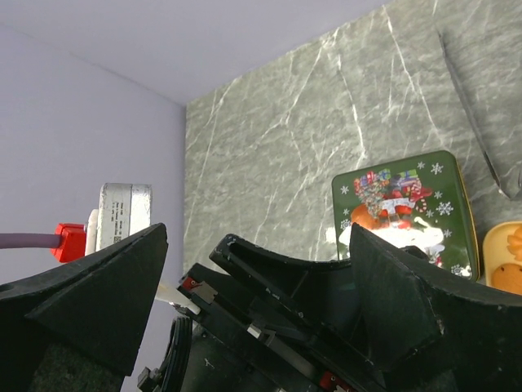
Question: What is the lateral distance, with direction, from the gripper tips to the yellow tray at 497,255?
Answer: Right 29.6 cm

Question: The yellow tray at 497,255 — how far ahead of the fingertips along the approach axis?
Answer: 11.9 cm

